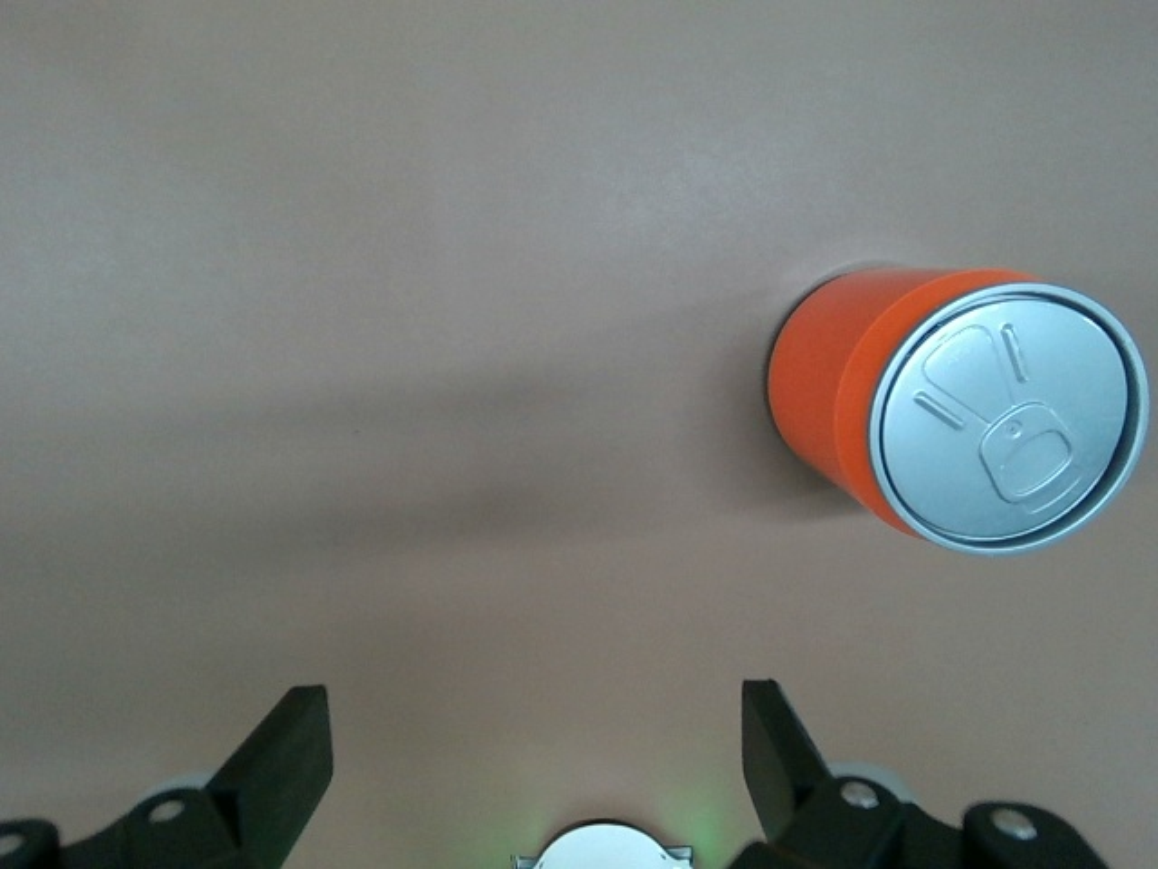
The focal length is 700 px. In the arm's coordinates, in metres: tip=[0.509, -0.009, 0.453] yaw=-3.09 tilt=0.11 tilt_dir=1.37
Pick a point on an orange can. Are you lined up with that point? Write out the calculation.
Orange can: pixel (970, 402)
Where the gripper would land: (579, 392)
Gap right in the image ≈ 0.230 m
Gap up in the image ≈ 0.024 m
Image right, in the arm's axes = (cos(yaw), sin(yaw)) = (cos(-3.09), sin(-3.09)) = (-0.999, -0.052)
Image up, in the arm's axes = (-sin(yaw), cos(yaw)) = (0.052, -0.999)
Move = gap right · image right + gap up · image up = 0.230 · (-0.999, -0.052) + 0.024 · (0.052, -0.999) = (-0.229, -0.036) m
Target = tip + move = (0.509, -0.009) + (-0.229, -0.036) = (0.280, -0.045) m
Distance to move = √((-0.229)² + (-0.036)²) = 0.232 m
Lined up (within 0.02 m)? 0.232 ≥ 0.02, so no
